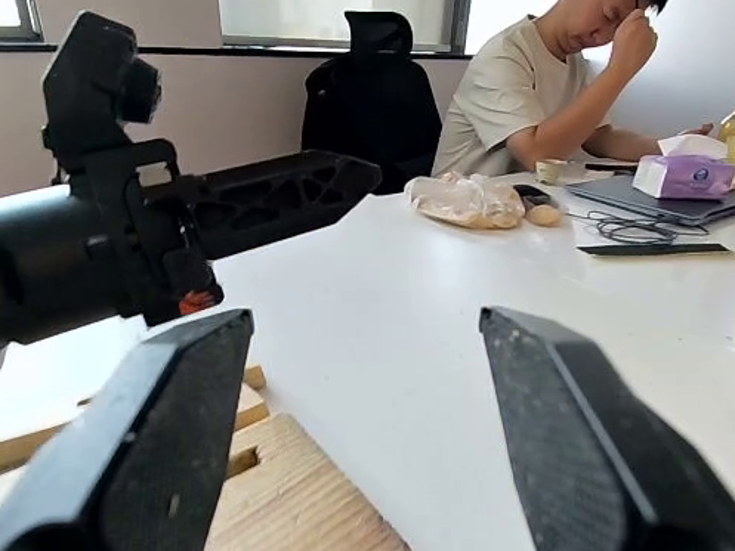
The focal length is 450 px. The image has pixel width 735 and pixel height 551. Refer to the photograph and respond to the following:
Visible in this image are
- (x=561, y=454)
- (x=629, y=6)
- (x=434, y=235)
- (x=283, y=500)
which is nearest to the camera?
(x=561, y=454)

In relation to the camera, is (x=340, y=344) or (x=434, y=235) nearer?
(x=340, y=344)

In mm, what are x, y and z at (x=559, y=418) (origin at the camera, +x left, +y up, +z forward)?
(-30, -22, 67)

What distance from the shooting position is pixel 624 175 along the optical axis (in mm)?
935

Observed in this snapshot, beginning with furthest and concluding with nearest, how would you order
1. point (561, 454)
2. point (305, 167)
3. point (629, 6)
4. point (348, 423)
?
point (629, 6) → point (348, 423) → point (305, 167) → point (561, 454)

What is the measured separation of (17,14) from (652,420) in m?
1.540

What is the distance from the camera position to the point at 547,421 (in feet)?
0.234

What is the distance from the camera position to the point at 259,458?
257 mm

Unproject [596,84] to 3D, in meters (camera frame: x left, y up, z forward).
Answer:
(-0.466, 0.387, 0.916)

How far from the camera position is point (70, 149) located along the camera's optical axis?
0.159 m

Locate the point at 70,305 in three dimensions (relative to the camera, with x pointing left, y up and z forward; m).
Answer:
(0.097, -0.010, 0.150)

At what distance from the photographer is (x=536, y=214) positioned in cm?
70.4

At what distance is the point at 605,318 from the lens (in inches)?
17.65

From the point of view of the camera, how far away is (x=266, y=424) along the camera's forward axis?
0.912ft

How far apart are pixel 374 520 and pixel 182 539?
172mm

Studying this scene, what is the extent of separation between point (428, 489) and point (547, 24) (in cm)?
109.6

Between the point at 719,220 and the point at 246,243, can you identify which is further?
the point at 719,220

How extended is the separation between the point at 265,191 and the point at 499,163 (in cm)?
99.3

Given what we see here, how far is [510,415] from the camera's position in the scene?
0.088 meters

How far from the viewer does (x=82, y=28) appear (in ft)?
0.502

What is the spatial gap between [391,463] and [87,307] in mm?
201

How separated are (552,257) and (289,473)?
0.460 m

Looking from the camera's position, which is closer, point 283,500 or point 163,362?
point 163,362
